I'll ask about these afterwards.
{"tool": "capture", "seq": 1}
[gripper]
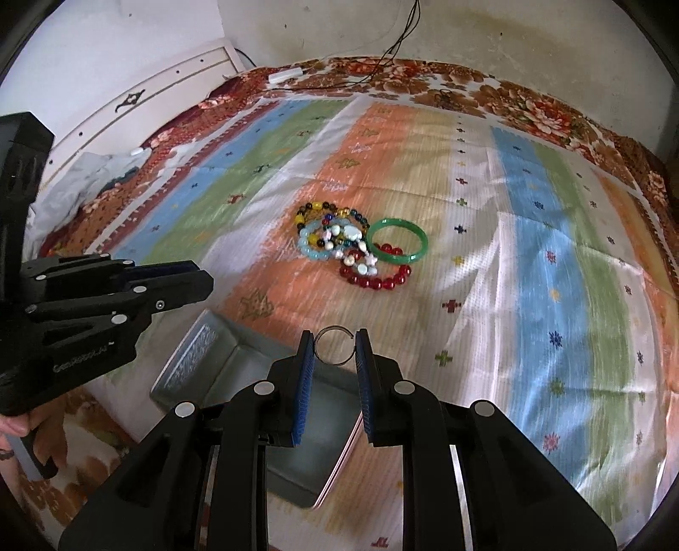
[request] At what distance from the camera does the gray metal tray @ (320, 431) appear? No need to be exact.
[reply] The depth is 19 cm.
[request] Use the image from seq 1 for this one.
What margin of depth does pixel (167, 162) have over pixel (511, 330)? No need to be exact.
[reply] Estimated 31 cm.
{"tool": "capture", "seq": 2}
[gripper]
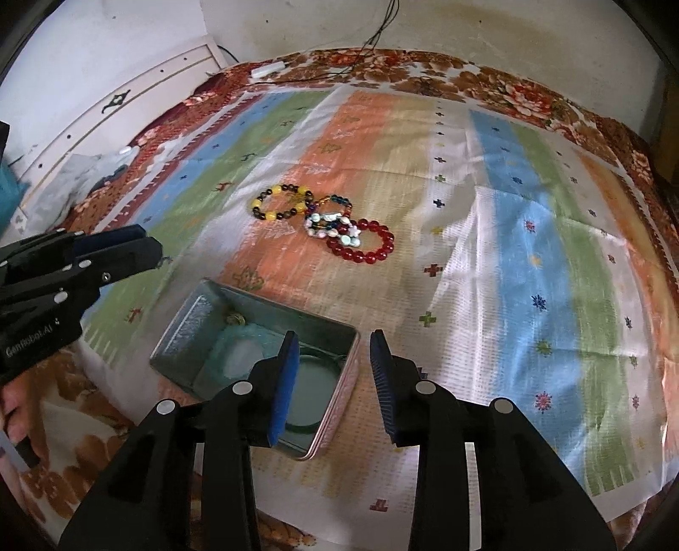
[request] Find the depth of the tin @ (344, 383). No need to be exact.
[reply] 15 cm or so.
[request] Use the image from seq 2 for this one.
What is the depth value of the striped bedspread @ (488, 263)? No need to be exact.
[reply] Estimated at 27 cm.
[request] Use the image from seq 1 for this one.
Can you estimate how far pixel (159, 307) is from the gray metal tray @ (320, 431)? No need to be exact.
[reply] Looks like 16 cm.
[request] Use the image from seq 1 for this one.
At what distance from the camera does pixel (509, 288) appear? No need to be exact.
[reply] 25 cm.
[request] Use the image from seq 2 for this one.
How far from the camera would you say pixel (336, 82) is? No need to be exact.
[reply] Around 67 cm.
